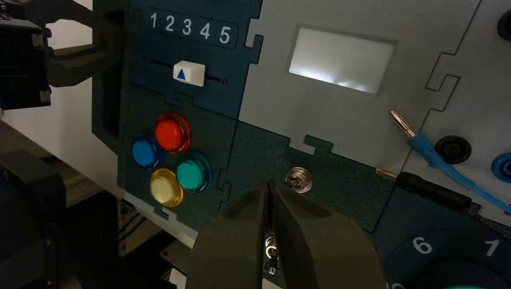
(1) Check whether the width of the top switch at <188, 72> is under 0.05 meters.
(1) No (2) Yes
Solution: 2
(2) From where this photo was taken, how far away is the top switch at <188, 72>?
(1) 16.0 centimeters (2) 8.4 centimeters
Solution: 1
